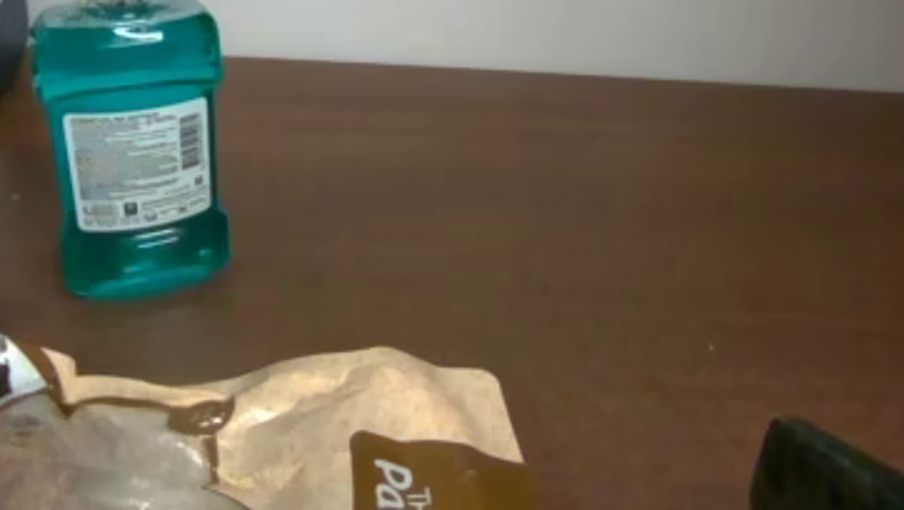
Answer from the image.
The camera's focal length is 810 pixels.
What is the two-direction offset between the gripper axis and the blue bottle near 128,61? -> Left: 0.093 metres, then down: 0.027 metres
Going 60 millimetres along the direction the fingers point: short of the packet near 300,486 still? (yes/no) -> Yes
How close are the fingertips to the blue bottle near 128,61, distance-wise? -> 0.252 metres
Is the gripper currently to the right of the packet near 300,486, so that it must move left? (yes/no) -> Yes
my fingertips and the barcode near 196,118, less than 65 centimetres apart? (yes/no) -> Yes
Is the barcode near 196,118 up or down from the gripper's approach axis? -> Down
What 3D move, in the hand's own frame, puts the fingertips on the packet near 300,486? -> Left: 0.020 metres, then down: 0.124 metres, then forward: 0.112 metres
